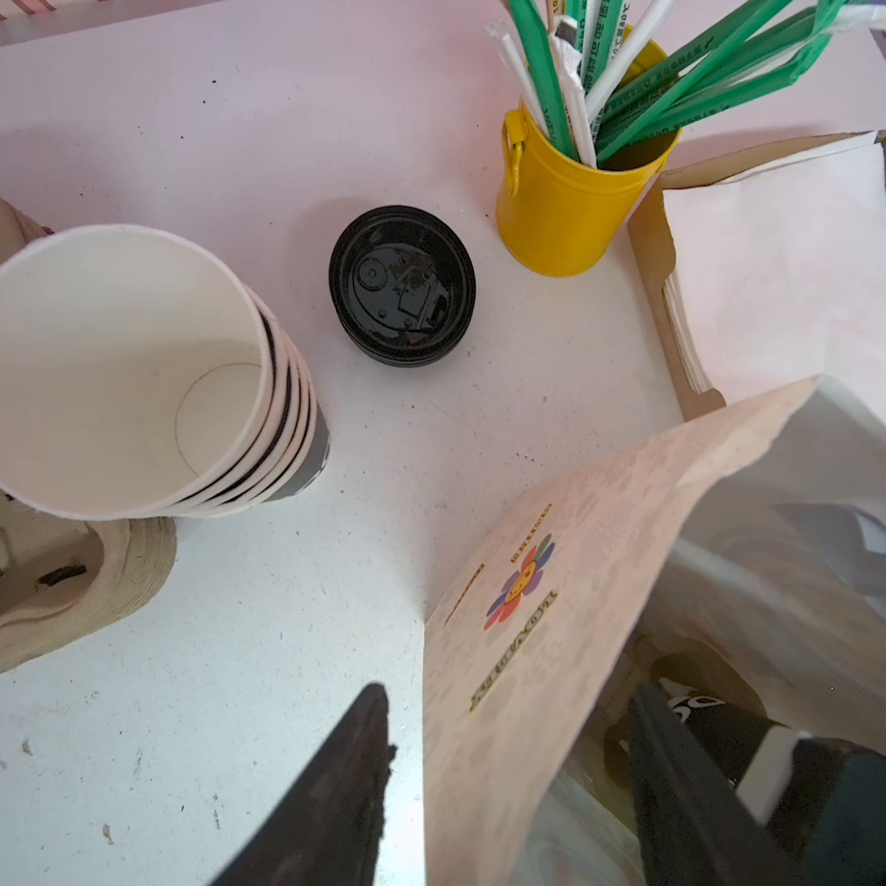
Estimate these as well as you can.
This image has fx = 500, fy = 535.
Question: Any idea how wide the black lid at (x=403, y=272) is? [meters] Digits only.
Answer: 0.091

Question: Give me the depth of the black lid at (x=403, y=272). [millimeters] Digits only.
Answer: 330

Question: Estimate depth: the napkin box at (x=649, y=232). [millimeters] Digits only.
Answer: 367

